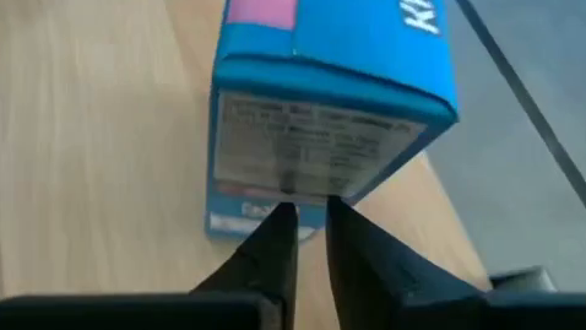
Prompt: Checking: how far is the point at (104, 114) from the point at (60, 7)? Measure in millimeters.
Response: Close to 66mm.

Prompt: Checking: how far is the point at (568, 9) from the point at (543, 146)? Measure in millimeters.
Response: Close to 884mm.

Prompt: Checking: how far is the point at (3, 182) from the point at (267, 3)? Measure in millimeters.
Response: Close to 147mm.

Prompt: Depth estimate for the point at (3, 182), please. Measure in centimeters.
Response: Maybe 15.7cm.

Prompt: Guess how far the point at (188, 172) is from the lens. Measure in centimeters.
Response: Maybe 17.6cm.

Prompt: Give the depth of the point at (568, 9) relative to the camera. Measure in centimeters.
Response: Its depth is about 197.8cm.

